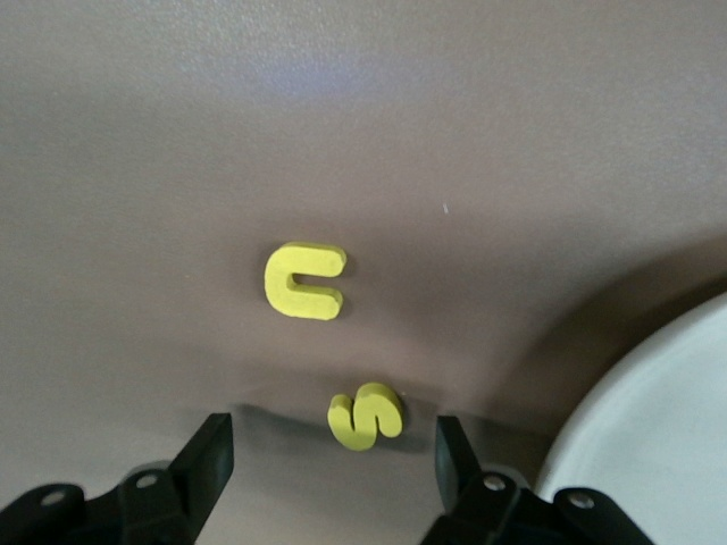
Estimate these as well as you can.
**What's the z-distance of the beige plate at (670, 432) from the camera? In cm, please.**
Around 15 cm

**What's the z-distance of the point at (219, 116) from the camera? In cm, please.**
Around 13 cm

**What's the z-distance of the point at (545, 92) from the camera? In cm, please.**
Around 12 cm

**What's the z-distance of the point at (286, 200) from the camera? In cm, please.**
Around 14 cm

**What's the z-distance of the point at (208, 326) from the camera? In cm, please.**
Around 15 cm

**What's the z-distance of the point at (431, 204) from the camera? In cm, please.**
Around 13 cm

